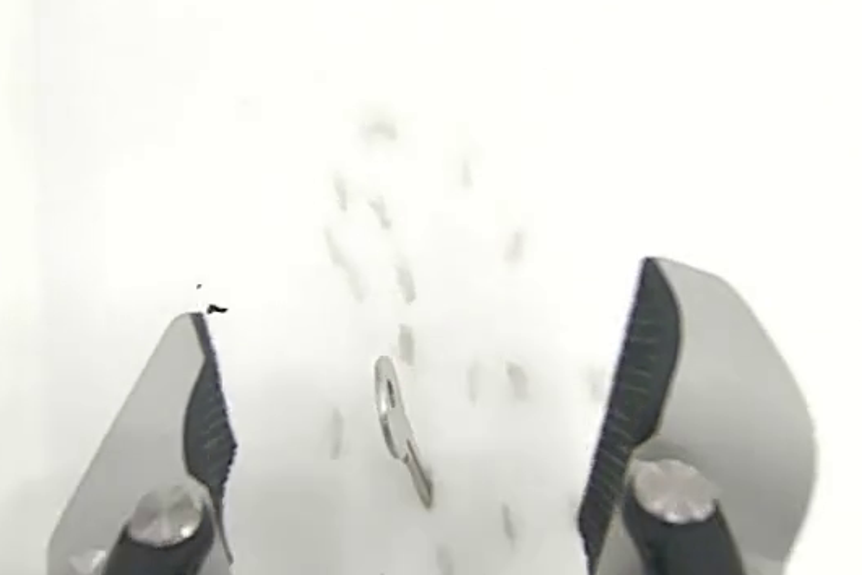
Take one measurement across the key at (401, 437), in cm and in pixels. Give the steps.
Actual size ≈ 3.1 cm
Edges: (376, 360), (423, 505)
Size in the image = √((423 - 376)² + (505 - 360)²) = 152 px
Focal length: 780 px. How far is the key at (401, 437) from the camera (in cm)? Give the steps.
Depth = focal length · actual size / size in the image = 780 · 3.1 / 152 = 15.9 cm
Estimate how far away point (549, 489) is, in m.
0.159
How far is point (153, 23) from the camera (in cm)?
18.0
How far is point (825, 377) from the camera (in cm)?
16.9
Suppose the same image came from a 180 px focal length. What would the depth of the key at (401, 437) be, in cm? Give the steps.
Depth = focal length · actual size / size in the image = 180 · 3.1 / 152 = 3.7 cm
